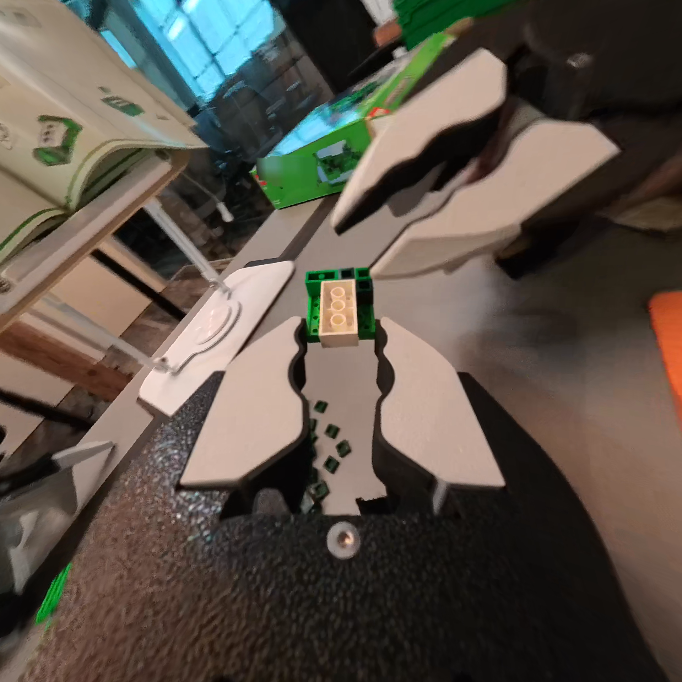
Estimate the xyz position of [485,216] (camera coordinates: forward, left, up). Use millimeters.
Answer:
(104, -52, 45)

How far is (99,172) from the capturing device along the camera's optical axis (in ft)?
0.805

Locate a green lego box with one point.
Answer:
(317, 154)

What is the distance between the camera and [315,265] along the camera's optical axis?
0.340 meters

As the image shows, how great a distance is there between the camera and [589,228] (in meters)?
0.182

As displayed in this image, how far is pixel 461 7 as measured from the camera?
44.3 centimetres

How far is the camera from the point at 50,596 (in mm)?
222

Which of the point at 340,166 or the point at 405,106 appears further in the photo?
the point at 340,166

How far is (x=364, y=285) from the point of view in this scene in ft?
0.449

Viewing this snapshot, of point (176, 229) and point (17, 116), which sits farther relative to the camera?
point (176, 229)

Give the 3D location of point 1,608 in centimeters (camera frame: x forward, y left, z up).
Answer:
(22.8, 27.0, -21.3)

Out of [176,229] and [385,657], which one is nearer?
[385,657]

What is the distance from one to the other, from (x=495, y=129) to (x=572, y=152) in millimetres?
35

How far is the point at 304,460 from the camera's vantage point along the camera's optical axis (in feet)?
0.247

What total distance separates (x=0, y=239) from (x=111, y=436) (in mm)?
241

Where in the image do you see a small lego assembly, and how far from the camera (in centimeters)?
[340,314], 12.4 centimeters

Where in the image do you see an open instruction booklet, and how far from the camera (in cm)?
(55, 128), 21.3 cm

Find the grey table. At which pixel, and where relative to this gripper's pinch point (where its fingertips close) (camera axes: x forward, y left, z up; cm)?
[461,351], offset (3.3, -7.5, -1.5)

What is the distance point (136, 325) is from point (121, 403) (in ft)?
10.675

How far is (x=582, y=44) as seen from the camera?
0.340 ft

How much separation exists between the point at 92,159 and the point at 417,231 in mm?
265
